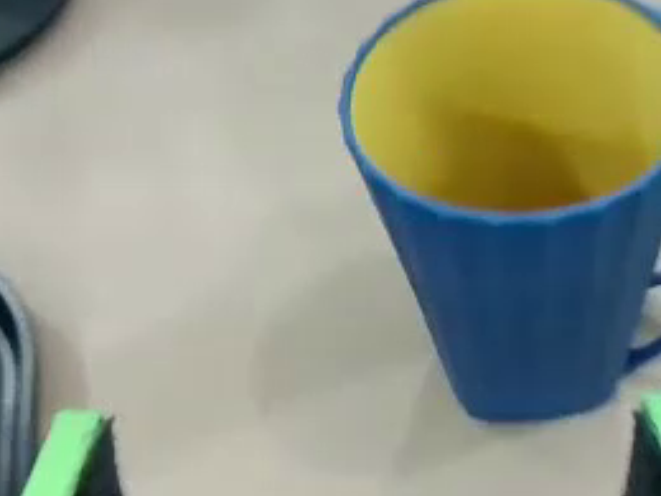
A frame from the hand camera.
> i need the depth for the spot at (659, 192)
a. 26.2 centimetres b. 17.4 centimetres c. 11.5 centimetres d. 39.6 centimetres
b
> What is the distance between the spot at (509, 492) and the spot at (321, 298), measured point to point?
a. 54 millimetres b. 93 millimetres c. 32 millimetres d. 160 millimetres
b
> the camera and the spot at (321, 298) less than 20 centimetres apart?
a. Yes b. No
b
